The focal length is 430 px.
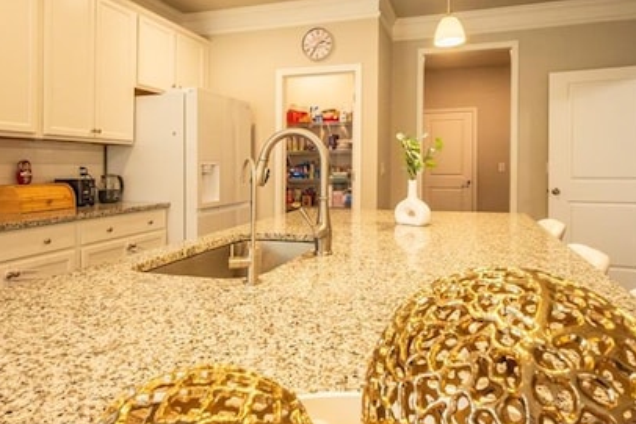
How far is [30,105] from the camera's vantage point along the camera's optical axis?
7.90ft

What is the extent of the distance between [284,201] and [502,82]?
3776mm

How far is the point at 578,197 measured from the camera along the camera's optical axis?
364 centimetres

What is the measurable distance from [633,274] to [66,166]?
4.46 m

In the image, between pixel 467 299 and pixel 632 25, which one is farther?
pixel 632 25

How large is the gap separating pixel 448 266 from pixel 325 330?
23.8 inches

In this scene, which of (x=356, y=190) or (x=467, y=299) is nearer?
(x=467, y=299)

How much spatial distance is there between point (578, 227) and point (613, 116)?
96 centimetres

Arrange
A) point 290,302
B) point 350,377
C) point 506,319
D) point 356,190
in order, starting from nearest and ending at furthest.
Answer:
point 506,319
point 350,377
point 290,302
point 356,190

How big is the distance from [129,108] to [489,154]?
479 centimetres

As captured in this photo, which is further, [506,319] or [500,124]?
[500,124]

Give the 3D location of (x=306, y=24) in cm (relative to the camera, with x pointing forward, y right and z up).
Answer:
(375, -11, 171)

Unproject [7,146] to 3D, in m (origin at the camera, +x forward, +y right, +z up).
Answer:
(2.63, -1.91, 0.41)

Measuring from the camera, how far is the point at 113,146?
11.1 feet

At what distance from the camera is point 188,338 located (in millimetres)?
661

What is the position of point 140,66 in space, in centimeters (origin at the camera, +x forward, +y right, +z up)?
(318, -135, 111)

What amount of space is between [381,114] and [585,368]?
3.66 metres

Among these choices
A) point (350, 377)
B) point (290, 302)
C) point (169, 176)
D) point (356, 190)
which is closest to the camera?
point (350, 377)

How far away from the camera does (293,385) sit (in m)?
0.53

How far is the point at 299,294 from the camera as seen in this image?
0.91 meters

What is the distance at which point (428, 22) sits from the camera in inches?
157

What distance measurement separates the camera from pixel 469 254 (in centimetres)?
137

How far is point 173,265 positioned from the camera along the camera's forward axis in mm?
1386
